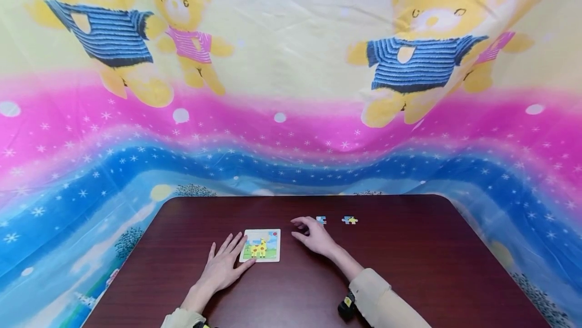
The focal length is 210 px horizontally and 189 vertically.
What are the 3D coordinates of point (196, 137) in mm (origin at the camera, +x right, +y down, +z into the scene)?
(-243, -78, 569)

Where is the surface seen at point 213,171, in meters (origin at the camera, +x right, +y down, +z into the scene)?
(-0.229, 0.027, 0.657)

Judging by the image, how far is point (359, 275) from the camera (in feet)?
1.46

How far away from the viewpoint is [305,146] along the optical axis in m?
0.54

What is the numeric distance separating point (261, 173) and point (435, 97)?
49.2 cm

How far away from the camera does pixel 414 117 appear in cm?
47.9

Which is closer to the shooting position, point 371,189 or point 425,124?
point 425,124

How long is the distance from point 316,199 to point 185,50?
2.132 ft

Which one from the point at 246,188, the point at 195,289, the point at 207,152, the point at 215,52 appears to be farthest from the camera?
the point at 246,188

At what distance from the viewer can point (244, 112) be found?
49.5cm

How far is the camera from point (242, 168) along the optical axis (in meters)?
0.68

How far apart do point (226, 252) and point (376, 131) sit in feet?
1.69

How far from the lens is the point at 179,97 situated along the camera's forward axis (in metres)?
0.51

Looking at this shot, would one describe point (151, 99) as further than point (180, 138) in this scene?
No

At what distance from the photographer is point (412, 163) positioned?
0.67 m

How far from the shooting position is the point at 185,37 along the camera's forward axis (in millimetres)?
405

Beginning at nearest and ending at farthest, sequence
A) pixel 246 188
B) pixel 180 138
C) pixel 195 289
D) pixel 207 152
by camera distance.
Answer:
1. pixel 195 289
2. pixel 180 138
3. pixel 207 152
4. pixel 246 188

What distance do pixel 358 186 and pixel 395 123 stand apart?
32.0cm

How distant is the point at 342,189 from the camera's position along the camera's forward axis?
0.73 metres

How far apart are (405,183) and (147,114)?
79.7 cm

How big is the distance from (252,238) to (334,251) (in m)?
0.25

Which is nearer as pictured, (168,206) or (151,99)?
(151,99)

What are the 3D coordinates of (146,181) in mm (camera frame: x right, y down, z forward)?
(-440, 62, 666)
